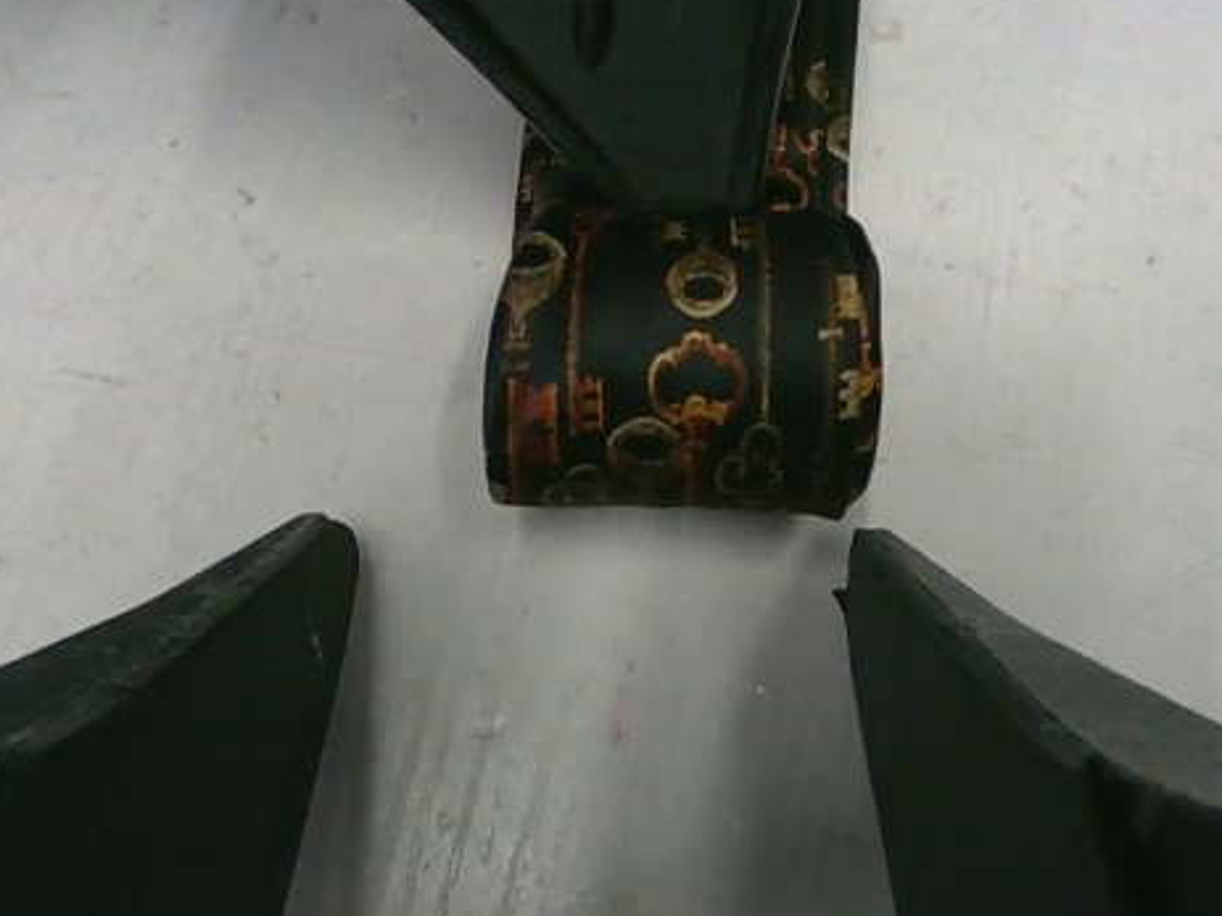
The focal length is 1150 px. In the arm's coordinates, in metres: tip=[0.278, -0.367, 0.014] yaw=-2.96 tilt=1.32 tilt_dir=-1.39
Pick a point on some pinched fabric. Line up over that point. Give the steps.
Pinched fabric: at (682, 384)
Where the gripper would land: (593, 548)
Gap right in the picture ≈ 0.010 m
Gap up in the picture ≈ 0.011 m
Picture right, in the arm's axes = (cos(yaw), sin(yaw)) = (cos(-2.96), sin(-2.96)) = (-0.984, -0.181)
Picture up, in the arm's axes = (-sin(yaw), cos(yaw)) = (0.181, -0.984)
Move = gap right × picture right + gap up × picture up = 0.010 × (-0.984, -0.181) + 0.011 × (0.181, -0.984) = (-0.008, -0.013) m
New position = tip + move = (0.278, -0.367) + (-0.008, -0.013) = (0.270, -0.380) m
Distance to move = √((-0.008)² + (-0.013)²) = 0.015 m
Lined up already (within 0.02 m)? 0.015 < 0.02, so yes
